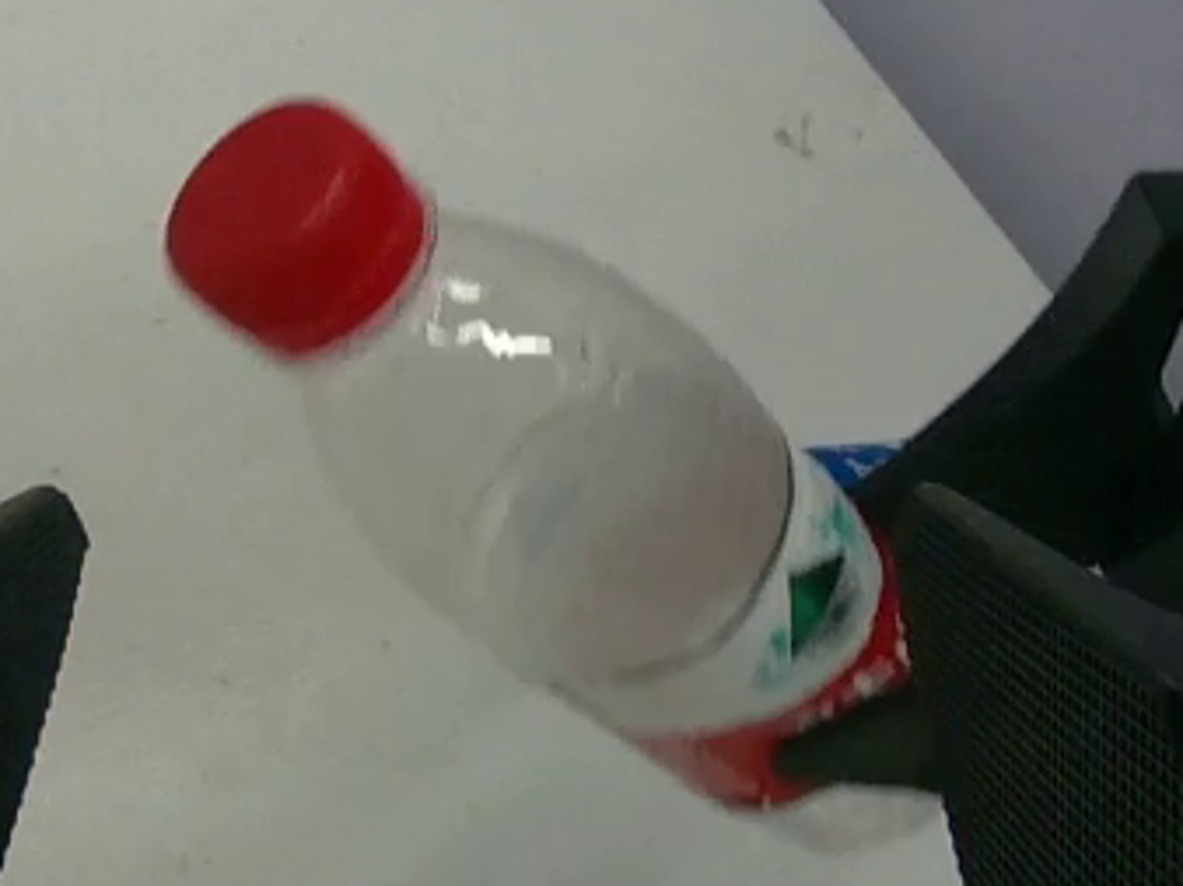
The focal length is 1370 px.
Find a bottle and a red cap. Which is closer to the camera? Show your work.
Bottle: at (540, 450), depth ≈ 19.7 cm
Red cap: at (299, 225), depth ≈ 17.4 cm
Comparison: 17.4 < 19.7
Closer to the camera: red cap
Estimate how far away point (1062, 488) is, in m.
0.291
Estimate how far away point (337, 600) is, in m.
0.494
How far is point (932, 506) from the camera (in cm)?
13.6
